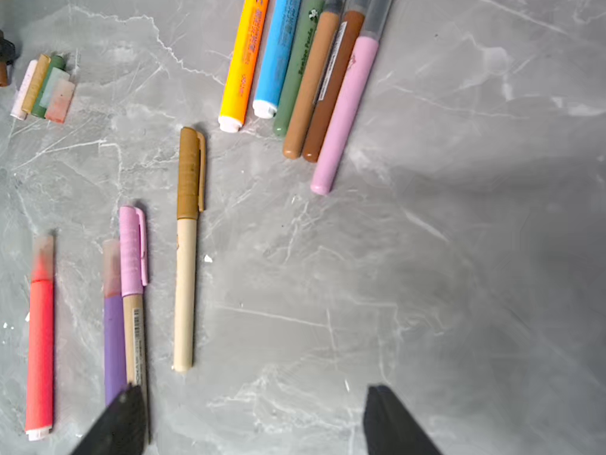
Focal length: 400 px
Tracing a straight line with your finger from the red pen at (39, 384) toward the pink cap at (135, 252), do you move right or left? right
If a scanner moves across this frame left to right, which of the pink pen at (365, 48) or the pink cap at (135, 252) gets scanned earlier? the pink cap
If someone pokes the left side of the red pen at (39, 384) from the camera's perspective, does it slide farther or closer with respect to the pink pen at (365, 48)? closer
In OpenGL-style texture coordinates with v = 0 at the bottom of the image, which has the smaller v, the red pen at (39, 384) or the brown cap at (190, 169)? the red pen
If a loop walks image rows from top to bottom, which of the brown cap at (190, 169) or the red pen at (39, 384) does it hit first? the brown cap
